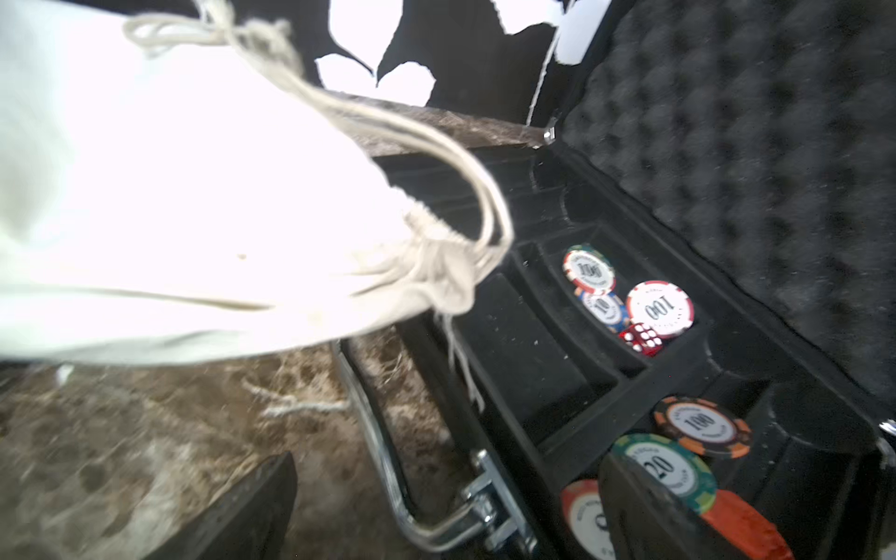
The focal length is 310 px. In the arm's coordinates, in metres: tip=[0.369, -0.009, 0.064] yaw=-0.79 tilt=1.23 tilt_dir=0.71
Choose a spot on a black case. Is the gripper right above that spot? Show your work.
Black case: at (726, 145)
Spot straight below the gripper: (422, 505)
Error right in the picture ≈ 0.183 m
Error up in the picture ≈ 0.182 m
Picture right, in the arm's axes = (cos(yaw), sin(yaw)) = (cos(-0.79), sin(-0.79)) = (0.704, -0.710)
Picture up, in the arm's axes = (-sin(yaw), cos(yaw)) = (0.710, 0.704)
Move = error right * picture right + error up * picture up = 0.183 * (0.704, -0.710) + 0.182 * (0.710, 0.704) = (0.258, -0.002) m
Target = tip + move = (0.369, -0.009) + (0.258, -0.002) = (0.627, -0.011) m
Length of the move = sqrt(0.258^2 + (-0.002)^2) = 0.258 m
Lined up (within 0.02 m)? 0.258 >= 0.02, so no
